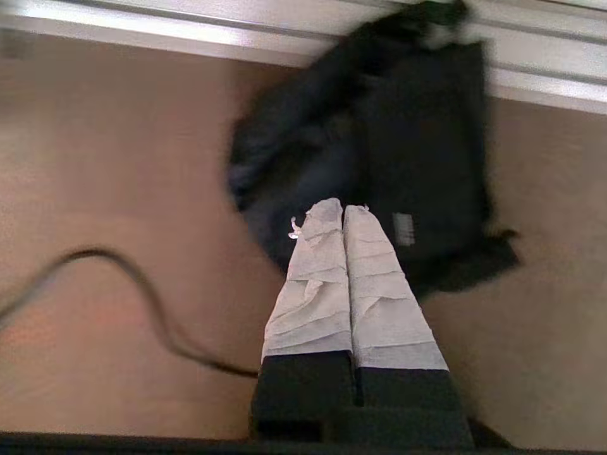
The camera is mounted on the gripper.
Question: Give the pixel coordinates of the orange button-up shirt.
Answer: I can't spot any orange button-up shirt.

Question: Along the viewing direction, how far away is the spot at pixel (160,110)?
Answer: Depth: 18.8 inches.

Question: is there a black bag here
(Y/N)
Answer: Y

